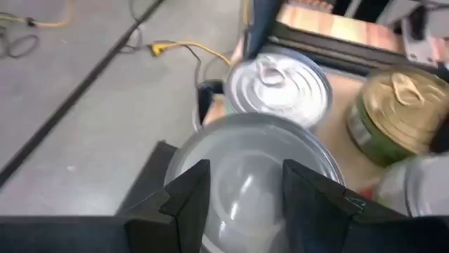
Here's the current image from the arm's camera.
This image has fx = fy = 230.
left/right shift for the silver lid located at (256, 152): 0.4 cm to the right
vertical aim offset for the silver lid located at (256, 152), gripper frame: 0.7 cm up
